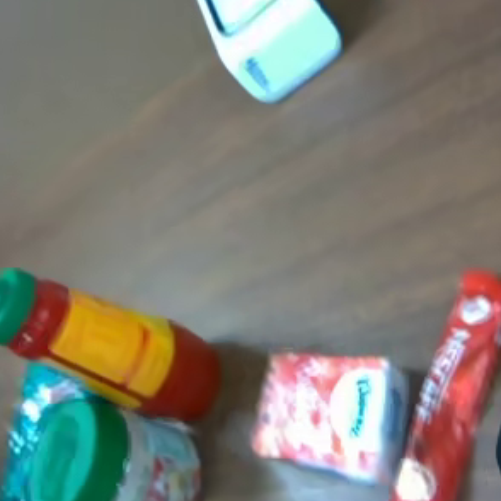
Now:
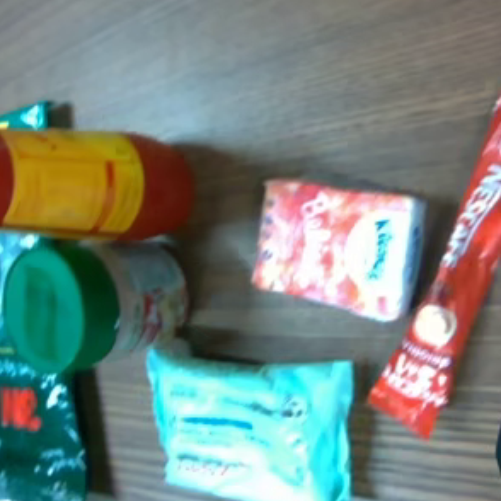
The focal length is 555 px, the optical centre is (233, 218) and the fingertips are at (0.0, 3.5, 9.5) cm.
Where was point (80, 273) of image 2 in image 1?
[101, 417]
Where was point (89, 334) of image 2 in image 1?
[93, 473]
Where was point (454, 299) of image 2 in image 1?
[430, 455]
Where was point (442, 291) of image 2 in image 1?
[418, 446]
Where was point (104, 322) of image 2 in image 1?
[110, 465]
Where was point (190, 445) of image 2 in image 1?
out of view
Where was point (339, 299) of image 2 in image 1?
[326, 456]
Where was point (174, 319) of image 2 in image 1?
[182, 500]
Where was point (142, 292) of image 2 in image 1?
[154, 455]
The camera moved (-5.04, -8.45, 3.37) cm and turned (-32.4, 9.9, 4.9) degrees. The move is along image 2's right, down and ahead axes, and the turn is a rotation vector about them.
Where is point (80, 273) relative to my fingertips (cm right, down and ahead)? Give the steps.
In image 1: (101, 417)
Lens distortion: small
With the camera's turn undone = (101, 417) rotated by (32.4, -9.9, -4.9) degrees = (5, 110)
Parallax in y = 110 − 273 = -163 px
Pixels from centre = 110 − 218 = -108 px
Depth = (focal length × move down − pixels from centre × move ahead) ÷ parallax = (555 × (-8.45) − (-108) × 3.37) ÷ (-163) = (-4689.75 − (-363.96)) ÷ (-163) = -4325.79 ÷ (-163) = 26.5 cm
Right of the camera = (x − centre x) × depth ÷ focal length = (80 − 233) × 26.5 ÷ 555 = -7.3 cm
Down from the camera = (y − centre y) × depth ÷ focal length = (273 − 218) × 26.5 ÷ 555 = 2.6 cm
From the fingertips = (right, down, depth) − fingertips = (-7.3, 2.6, 26.5) − (0.0, 3.5, 9.5) = (-7.3, -0.9, 17.0) cm
Between the fingers? no
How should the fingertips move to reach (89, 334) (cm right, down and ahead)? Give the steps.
In image 1: (93, 473)
Lens distortion: small
With the camera's turn undone = (93, 473) rotated by (32.4, -9.9, -4.9) degrees = (10, 161)
Parallax in y = 161 − 334 = -173 px
Pixels from centre = 161 − 218 = -57 px
Depth = (focal length × move down − pixels from centre × move ahead) ÷ parallax = (555 × (-8.45) − (-57) × 3.37) ÷ (-173) = (-4689.75 − (-192.09)) ÷ (-173) = -4497.66 ÷ (-173) = 26.0 cm
Right of the camera = (x − centre x) × depth ÷ focal length = (89 − 233) × 26.0 ÷ 555 = -6.7 cm
Down from the camera = (y − centre y) × depth ÷ focal length = (334 − 218) × 26.0 ÷ 555 = 5.4 cm
From the fingertips = (right, down, depth) − fingertips = (-6.7, 5.4, 26.0) − (0.0, 3.5, 9.5) = (-6.7, 1.9, 16.5) cm
Between the fingers? no
